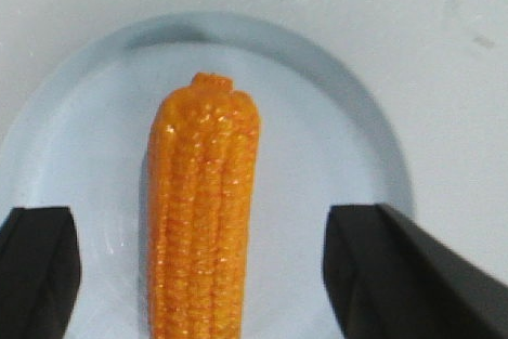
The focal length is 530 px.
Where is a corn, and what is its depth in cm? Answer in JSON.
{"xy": [205, 131], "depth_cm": 20.1}
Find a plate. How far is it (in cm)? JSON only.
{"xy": [73, 153], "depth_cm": 24.4}
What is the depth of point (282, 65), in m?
0.246
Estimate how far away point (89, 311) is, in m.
0.242
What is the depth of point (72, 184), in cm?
24.3
